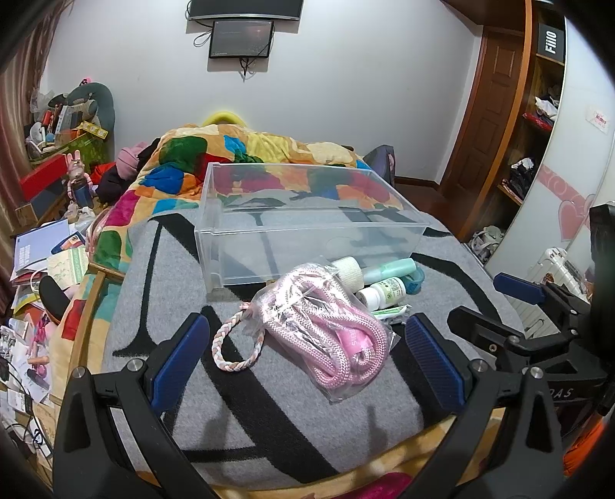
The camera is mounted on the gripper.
Q1. Which lies at a shorter distance from the camera: the spot at pixel x=326, y=310 or the spot at pixel x=175, y=126?
A) the spot at pixel x=326, y=310
B) the spot at pixel x=175, y=126
A1. A

Q2. Say how far the spot at pixel x=175, y=126 is from the spot at pixel x=369, y=228.
A) 1.711 m
B) 0.956 m
C) 5.478 m
D) 3.061 m
A2. A

Q3. please estimate depth for the spot at pixel x=418, y=382
A) 0.087 m
B) 0.172 m
A3. B

Q4. Looking at this photo, would you say the spot at pixel x=163, y=281 is nearer to the camera than the spot at pixel x=339, y=94?
A) Yes
B) No
A4. A

Q5. Range to the spot at pixel x=182, y=225?
A) 0.489 m
B) 0.174 m
C) 0.820 m
D) 0.292 m
A5. D

Q6. How far does the spot at pixel x=369, y=228 lie from the point of view of this shot?
A) 0.441 m
B) 0.228 m
C) 0.118 m
D) 0.851 m
A6. B

